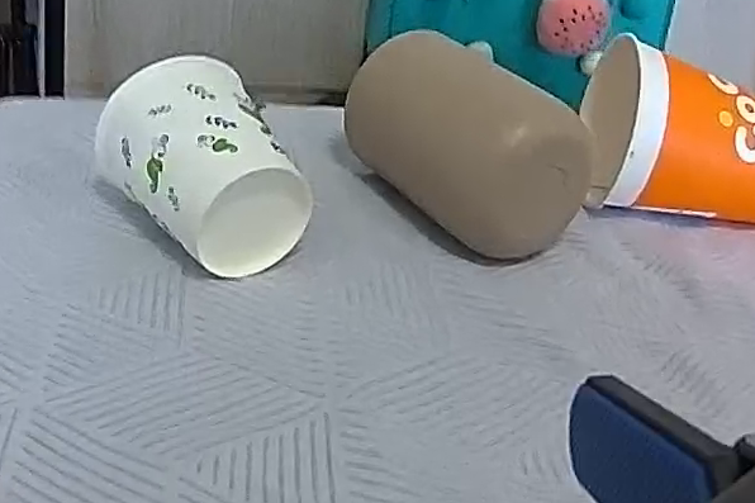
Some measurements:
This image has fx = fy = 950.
<question>Suppose the image is rotated so its right edge becomes the top edge. Would the brown cup @ <465, 161> be above or below the orange cup @ <715, 151>?</question>
<answer>below</answer>
<question>If I want to set a napkin beside the brown cup @ <465, 161> on the side facing the white leaf-print paper cup @ <200, 181>, which side of the brown cup @ <465, 161> is that in the image, left or right?</question>
<answer>left</answer>
<question>The white leaf-print paper cup @ <200, 181> is not as close as the orange cup @ <715, 151> to which side edge of the photo, left or right?</question>
<answer>right</answer>
